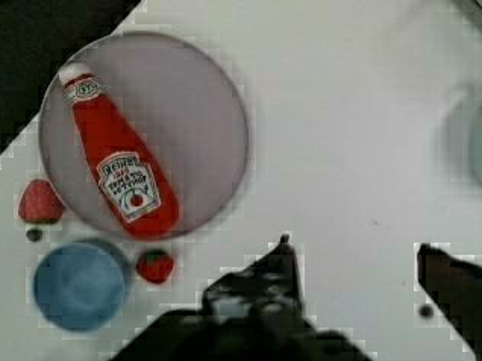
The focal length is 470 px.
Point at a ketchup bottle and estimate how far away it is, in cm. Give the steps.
Position in the image: (138, 207)
Endpoints: (89, 164), (137, 135)
Size in the image = √((137 - 89)² + (164 - 135)²) = 56 px
Real size ≈ 6.1 cm
Distance = focal length · real size / size in the image = 470 · 6.1 / 56 = 51.2 cm
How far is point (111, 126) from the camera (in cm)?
51.6
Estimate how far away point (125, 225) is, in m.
0.520
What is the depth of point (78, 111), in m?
0.517
